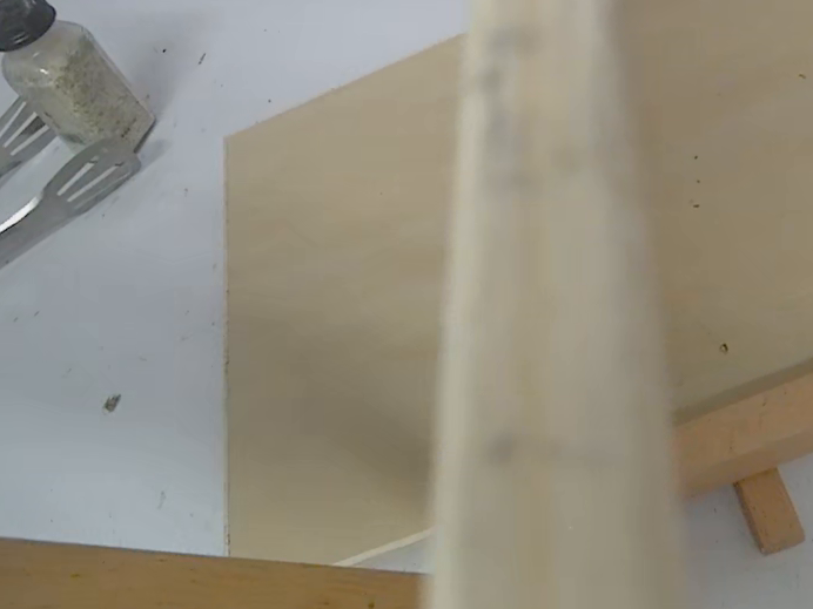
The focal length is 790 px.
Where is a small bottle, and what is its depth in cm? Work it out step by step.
Position in the image: (56, 66)
Opposite edges: (29, 105), (101, 48)
Apparent size = sqrt((101 - 29)**2 + (105 - 48)**2) = 92 px
Actual size ~ 6.2 cm
Distance from the camera = focal length * actual size / apparent size = 790 * 6.2 / 92 = 53.2 cm
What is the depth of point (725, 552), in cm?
34.0
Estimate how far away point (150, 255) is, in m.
0.52
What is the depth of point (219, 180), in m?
0.55
